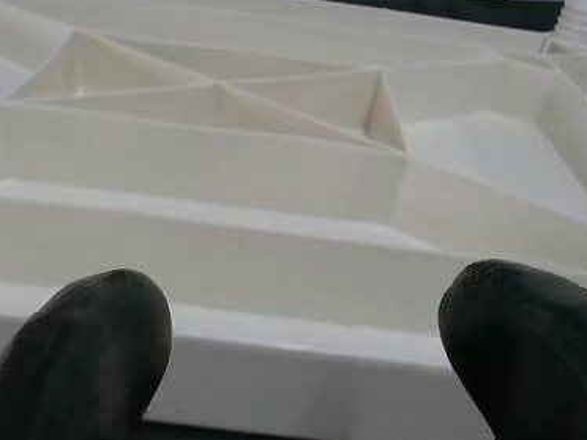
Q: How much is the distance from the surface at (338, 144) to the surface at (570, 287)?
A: roughly 6 in
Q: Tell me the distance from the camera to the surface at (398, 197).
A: Depth: 9 in.
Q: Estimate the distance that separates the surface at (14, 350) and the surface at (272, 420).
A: Approximately 4 in.
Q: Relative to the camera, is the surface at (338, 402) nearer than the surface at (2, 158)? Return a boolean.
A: True
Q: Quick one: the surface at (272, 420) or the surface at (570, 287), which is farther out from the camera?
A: My answer is the surface at (272, 420).
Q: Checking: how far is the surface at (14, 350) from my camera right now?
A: 3 in or so.
